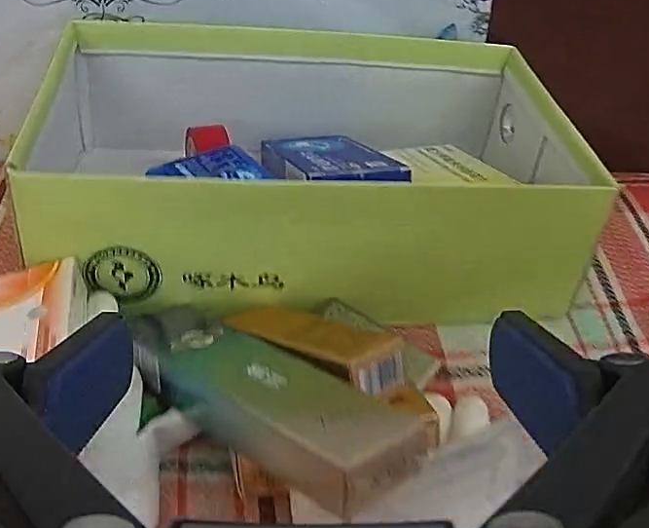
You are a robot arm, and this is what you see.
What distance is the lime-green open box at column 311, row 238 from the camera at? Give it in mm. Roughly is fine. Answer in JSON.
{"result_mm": 317}

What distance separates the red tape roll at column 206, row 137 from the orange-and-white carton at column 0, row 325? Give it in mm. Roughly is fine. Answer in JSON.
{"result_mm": 169}

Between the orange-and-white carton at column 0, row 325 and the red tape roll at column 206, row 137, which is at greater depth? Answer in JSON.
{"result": "red tape roll"}

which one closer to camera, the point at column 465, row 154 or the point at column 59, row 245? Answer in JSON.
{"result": "point at column 59, row 245"}

